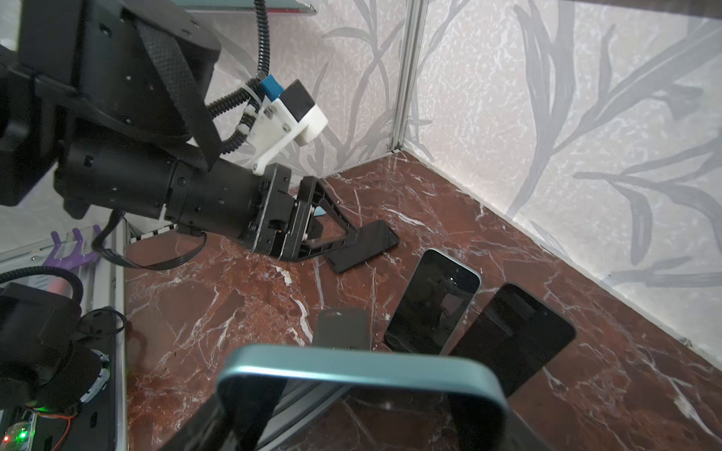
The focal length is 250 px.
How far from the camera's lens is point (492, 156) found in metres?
0.59

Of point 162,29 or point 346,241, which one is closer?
point 162,29

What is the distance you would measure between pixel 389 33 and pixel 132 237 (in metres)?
0.73

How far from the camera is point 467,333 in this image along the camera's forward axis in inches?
12.24

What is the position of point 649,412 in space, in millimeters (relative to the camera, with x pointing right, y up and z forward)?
(383, -221, 325)

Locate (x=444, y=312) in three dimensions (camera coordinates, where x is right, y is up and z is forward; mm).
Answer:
(110, -95, 302)

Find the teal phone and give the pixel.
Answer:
(360, 369)

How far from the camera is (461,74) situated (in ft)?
1.91

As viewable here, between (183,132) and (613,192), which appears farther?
(613,192)

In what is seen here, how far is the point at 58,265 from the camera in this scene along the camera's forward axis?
43.1 cm

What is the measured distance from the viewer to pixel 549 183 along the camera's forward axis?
1.662ft

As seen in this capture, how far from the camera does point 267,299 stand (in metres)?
0.41

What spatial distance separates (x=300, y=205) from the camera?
0.641 ft

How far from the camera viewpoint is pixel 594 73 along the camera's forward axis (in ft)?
1.32

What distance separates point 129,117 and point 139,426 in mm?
344

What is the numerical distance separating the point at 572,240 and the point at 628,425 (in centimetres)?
29.5

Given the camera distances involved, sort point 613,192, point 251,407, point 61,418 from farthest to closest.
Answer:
point 613,192
point 61,418
point 251,407

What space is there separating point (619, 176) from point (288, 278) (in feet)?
1.89
